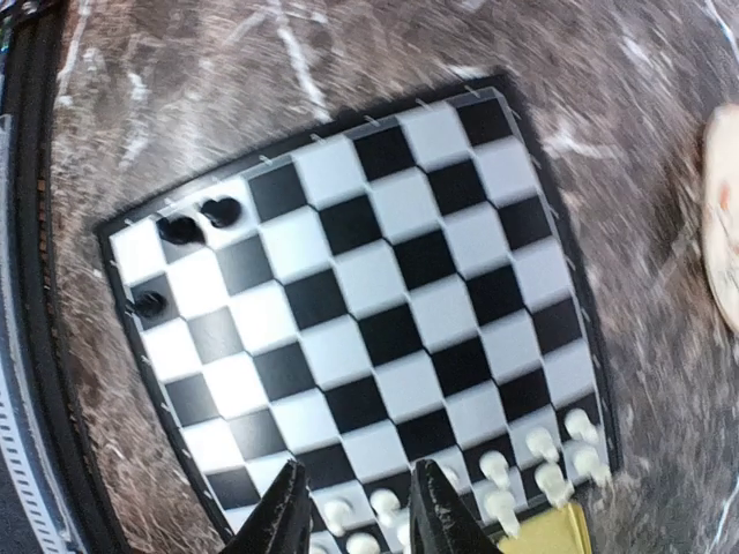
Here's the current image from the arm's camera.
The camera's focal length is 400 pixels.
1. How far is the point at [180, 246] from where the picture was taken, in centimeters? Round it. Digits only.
21
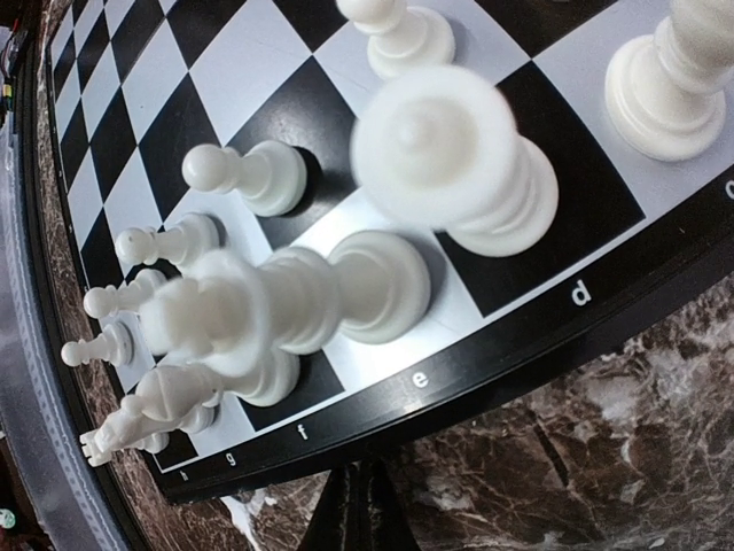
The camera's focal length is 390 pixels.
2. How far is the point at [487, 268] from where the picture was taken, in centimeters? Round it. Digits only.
6
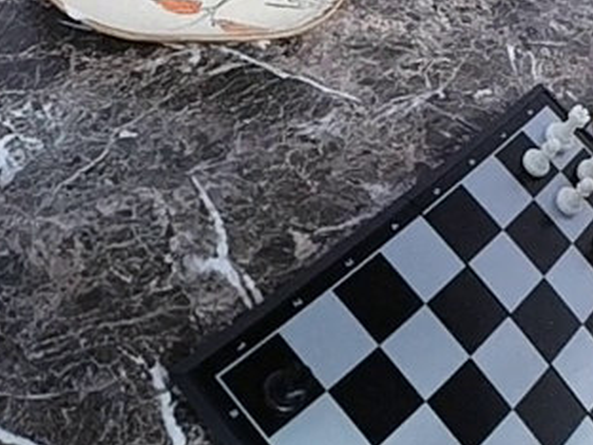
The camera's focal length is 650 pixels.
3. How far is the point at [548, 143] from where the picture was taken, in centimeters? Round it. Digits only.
34
